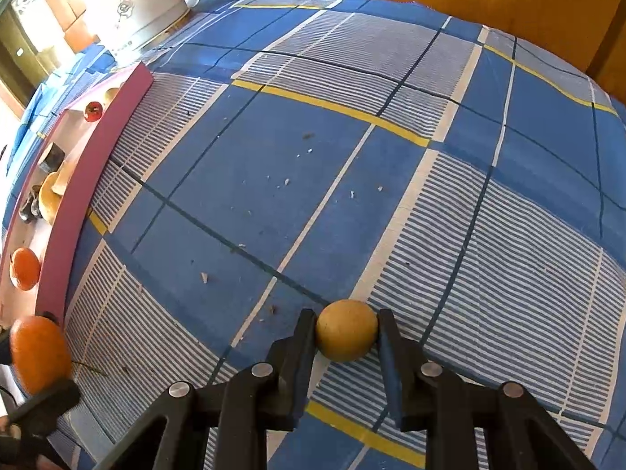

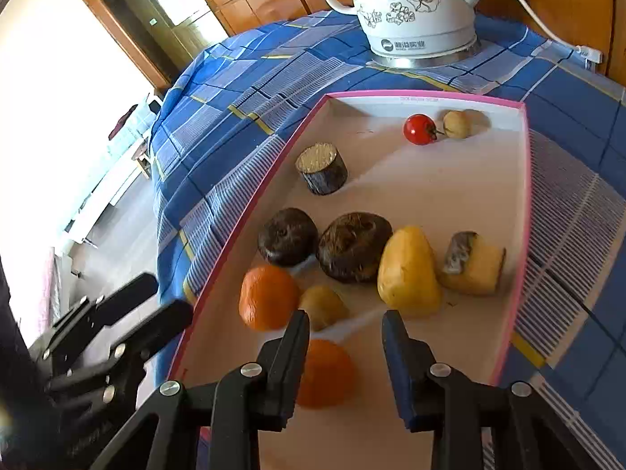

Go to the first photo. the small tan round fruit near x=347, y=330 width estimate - 25 millimeters
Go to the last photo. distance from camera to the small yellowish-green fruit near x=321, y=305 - 150 millimeters
